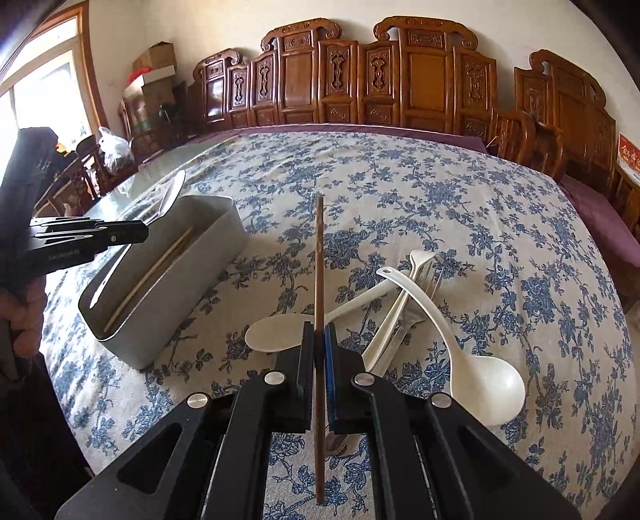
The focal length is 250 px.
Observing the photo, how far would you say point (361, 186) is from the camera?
353 millimetres

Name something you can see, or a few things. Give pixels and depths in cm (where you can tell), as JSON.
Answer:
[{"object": "metal fork", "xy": [430, 272], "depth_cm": 21.9}, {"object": "box", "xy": [168, 288], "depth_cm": 18.7}, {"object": "single brown chopstick", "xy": [319, 280]}, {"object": "flowered tablecloth", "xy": [440, 192], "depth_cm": 32.8}]

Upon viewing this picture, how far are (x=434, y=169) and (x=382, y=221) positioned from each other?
20.9cm

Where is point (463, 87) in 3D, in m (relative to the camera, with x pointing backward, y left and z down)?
(-0.756, -0.674, -0.849)

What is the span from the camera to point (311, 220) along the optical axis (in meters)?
0.303

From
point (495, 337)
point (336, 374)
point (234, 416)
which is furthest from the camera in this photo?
point (495, 337)

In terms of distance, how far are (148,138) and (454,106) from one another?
6.465ft

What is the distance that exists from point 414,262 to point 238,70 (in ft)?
5.768

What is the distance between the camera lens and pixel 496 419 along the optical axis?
0.382ft

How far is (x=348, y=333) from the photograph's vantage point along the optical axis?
0.189 meters

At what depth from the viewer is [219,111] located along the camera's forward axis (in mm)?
1412

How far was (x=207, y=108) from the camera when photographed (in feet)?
4.700

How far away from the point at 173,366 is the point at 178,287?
72 mm

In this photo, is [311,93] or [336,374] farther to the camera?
[311,93]

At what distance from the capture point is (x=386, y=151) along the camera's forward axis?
458mm

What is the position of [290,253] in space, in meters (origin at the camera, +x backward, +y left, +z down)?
(-0.262, 0.030, -0.017)

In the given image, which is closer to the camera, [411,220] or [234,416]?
[234,416]

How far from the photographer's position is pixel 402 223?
281mm
